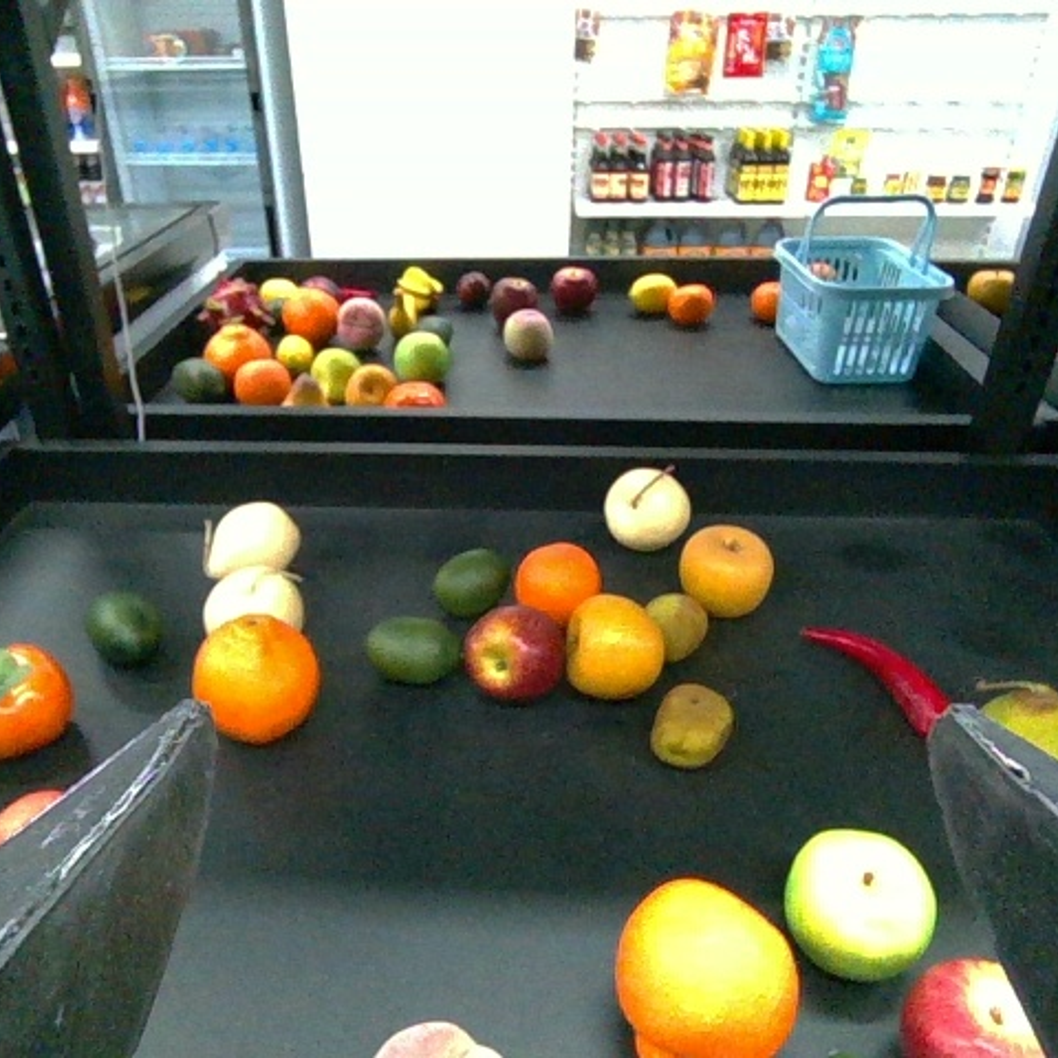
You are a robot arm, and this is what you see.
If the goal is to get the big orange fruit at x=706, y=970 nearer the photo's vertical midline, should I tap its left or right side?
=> right
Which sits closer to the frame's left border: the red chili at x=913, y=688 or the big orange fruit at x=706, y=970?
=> the big orange fruit
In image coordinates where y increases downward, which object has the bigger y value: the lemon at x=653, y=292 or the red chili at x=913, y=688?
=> the red chili
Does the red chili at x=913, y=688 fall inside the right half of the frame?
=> yes
